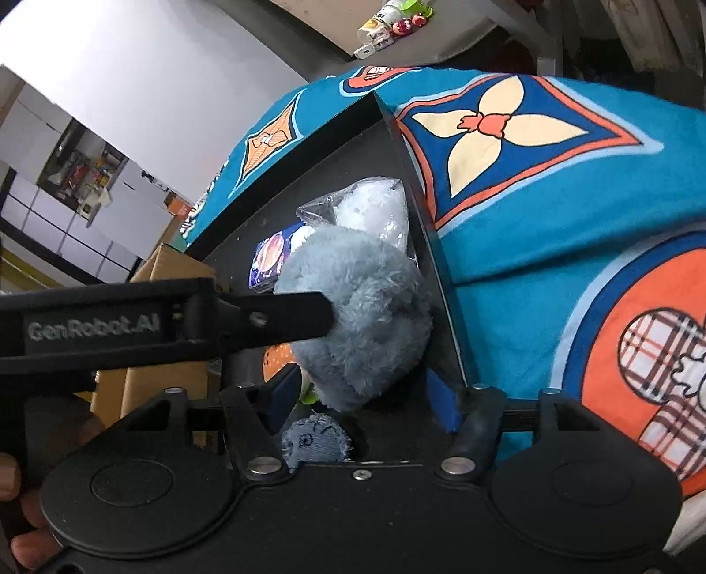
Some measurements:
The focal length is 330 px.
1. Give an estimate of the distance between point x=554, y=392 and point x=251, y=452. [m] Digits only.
0.083
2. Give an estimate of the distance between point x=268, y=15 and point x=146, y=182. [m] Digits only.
2.268
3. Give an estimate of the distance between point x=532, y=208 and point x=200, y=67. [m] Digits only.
1.656
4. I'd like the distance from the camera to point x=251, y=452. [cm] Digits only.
5.9
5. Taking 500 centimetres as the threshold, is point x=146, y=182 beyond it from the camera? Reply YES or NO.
NO
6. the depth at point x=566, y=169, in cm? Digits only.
16.8
